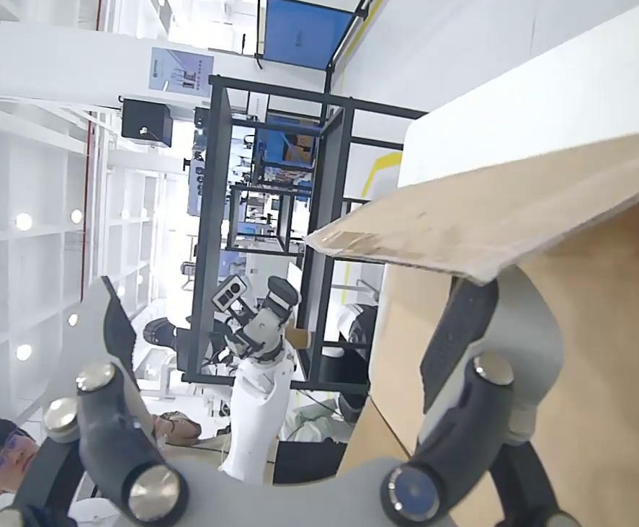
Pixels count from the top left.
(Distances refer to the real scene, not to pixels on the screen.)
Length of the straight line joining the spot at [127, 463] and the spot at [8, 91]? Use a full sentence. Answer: From the spot at [127, 463] to the spot at [8, 91] it is 14.0 ft.
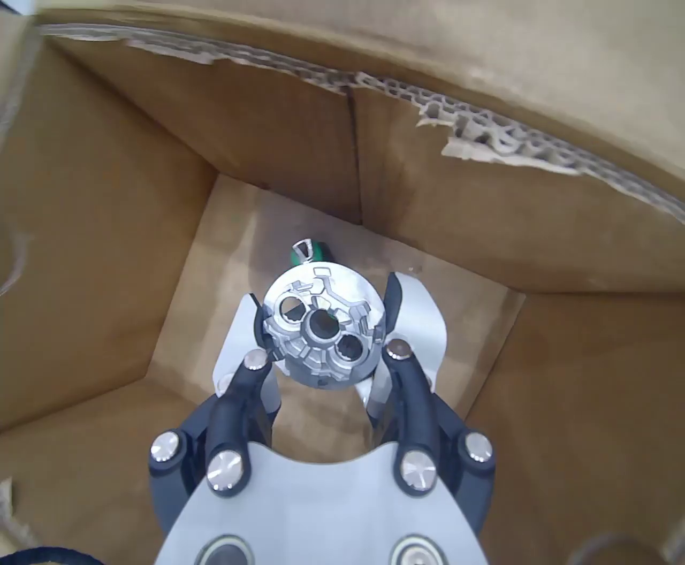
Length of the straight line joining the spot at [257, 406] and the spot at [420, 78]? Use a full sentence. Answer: From the spot at [257, 406] to the spot at [420, 78] it is 0.3 ft.
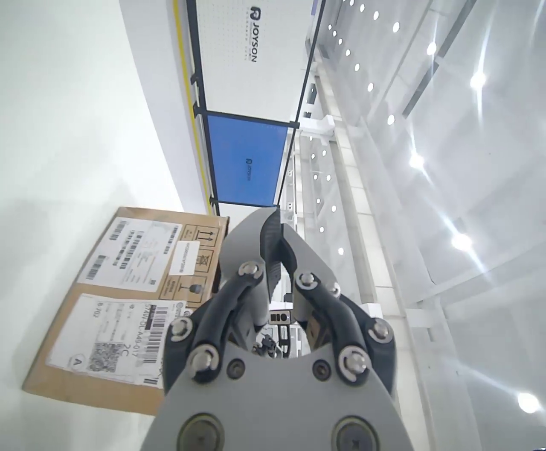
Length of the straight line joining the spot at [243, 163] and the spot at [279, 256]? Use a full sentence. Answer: From the spot at [243, 163] to the spot at [279, 256] it is 9.0 ft.
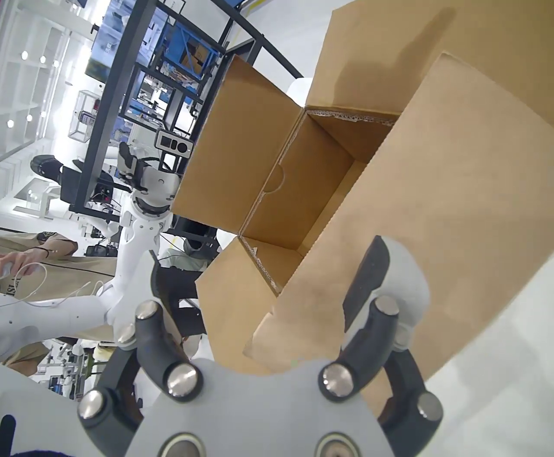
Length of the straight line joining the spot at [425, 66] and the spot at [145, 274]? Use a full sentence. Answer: From the spot at [425, 66] to the spot at [145, 274] it is 0.9 ft.
